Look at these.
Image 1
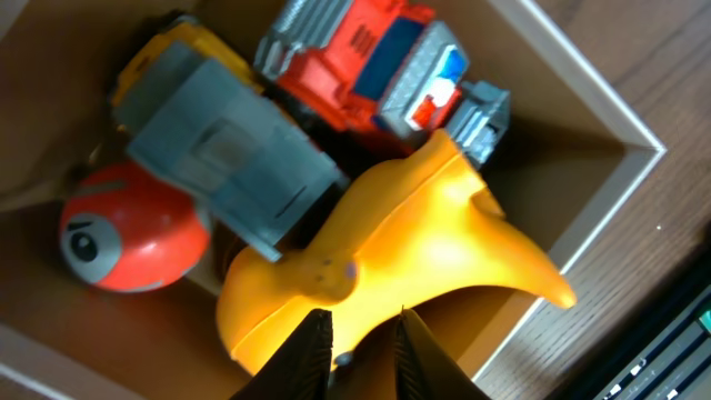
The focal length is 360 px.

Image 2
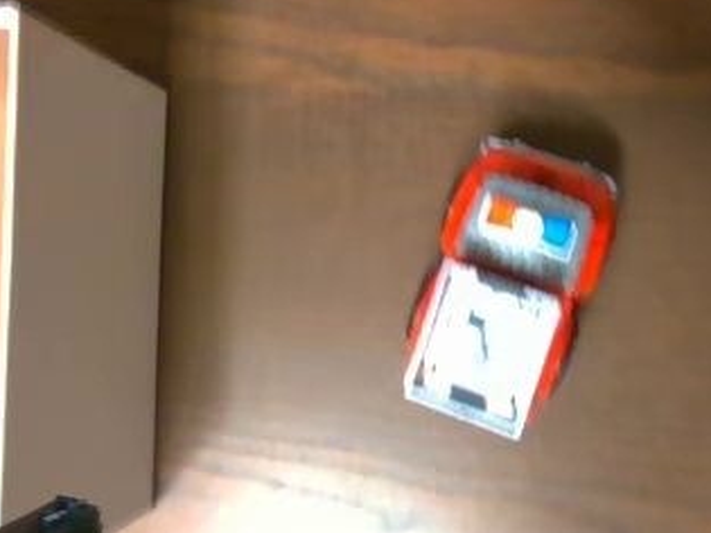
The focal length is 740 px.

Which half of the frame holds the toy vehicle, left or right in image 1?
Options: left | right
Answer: left
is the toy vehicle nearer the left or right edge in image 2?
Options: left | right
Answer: right
